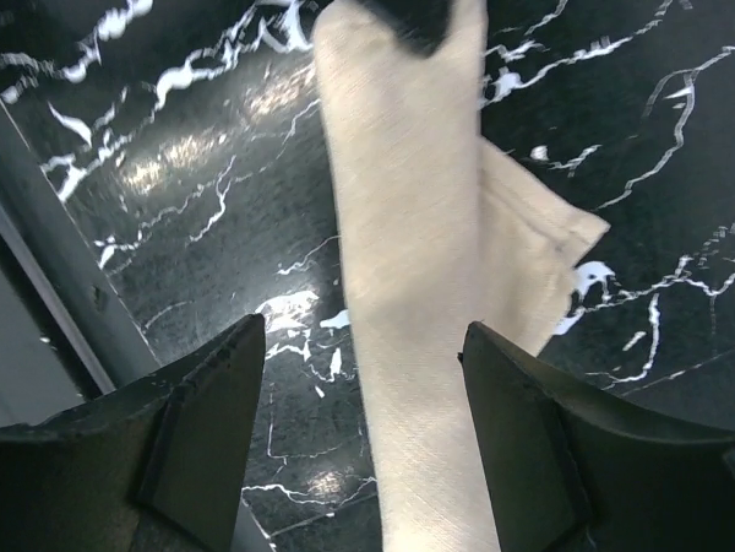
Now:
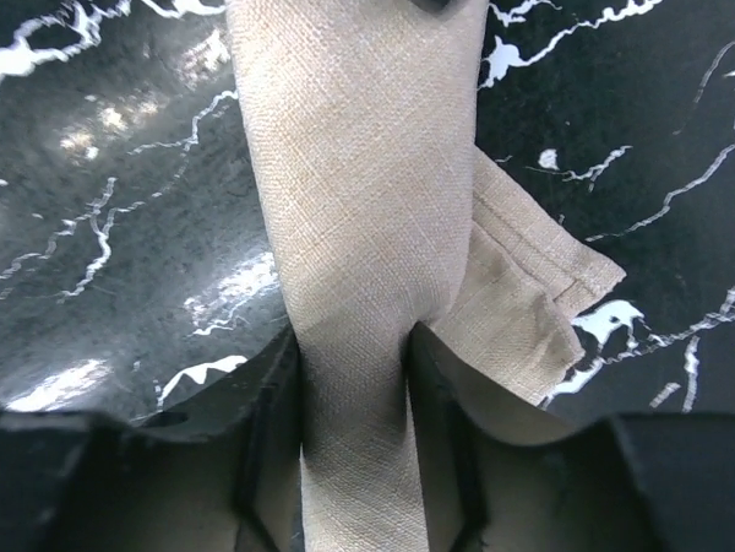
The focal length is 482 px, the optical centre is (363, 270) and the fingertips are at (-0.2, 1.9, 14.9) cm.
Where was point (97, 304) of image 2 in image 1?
[210, 247]
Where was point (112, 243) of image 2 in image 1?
[227, 202]
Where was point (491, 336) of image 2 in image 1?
[513, 282]
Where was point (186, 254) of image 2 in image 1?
[279, 212]
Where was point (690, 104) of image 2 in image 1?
[641, 117]
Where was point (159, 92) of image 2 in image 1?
[272, 100]
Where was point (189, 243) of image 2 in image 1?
[281, 204]
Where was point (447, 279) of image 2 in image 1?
[462, 228]
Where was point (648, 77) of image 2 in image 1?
[610, 97]
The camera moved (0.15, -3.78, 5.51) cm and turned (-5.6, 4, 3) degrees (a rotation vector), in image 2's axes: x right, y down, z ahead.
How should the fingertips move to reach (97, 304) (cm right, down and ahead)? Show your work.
Same point in image 1: (210, 247)
Lens distortion: small
Without the rotation = (210, 247) rotated by (5.6, -4, -3) degrees = (168, 207)
Parallax in y = 207 - 304 = -97 px
Pixels from centre = 207 - 270 = -63 px
Depth = (focal length * move down - pixels from centre * move ahead) / parallax = (482 * (-3.78) - (-63) * 5.51) / (-97) = (-1821.96 - (-347.13)) / (-97) = -1474.83 / (-97) = 15.2 cm
Right of the camera = (x - centre x) * depth / focal length = (97 - 363) * 15.2 / 482 = -8.4 cm
Down from the camera = (y - centre y) * depth / focal length = (304 - 270) * 15.2 / 482 = 1.1 cm
Offset = (right, down, depth) - fingertips = (-8.4, 1.1, 15.2) - (-0.2, 1.9, 14.9) = (-8.2, -0.8, 0.3) cm
Between the fingers? no
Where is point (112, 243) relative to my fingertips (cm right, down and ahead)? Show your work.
Same point in image 1: (227, 202)
Lens distortion: small
Without the rotation = (227, 202) rotated by (5.6, -4, -3) degrees = (182, 159)
Parallax in y = 159 - 243 = -84 px
Pixels from centre = 159 - 270 = -111 px
Depth = (focal length * move down - pixels from centre * move ahead) / parallax = (482 * (-3.78) - (-111) * 5.51) / (-84) = (-1821.96 - (-611.61)) / (-84) = -1210.35 / (-84) = 14.4 cm
Right of the camera = (x - centre x) * depth / focal length = (112 - 363) * 14.4 / 482 = -7.5 cm
Down from the camera = (y - centre y) * depth / focal length = (243 - 270) * 14.4 / 482 = -0.8 cm
Offset = (right, down, depth) - fingertips = (-7.5, -0.8, 14.4) - (-0.2, 1.9, 14.9) = (-7.3, -2.7, -0.5) cm
Between the fingers? no
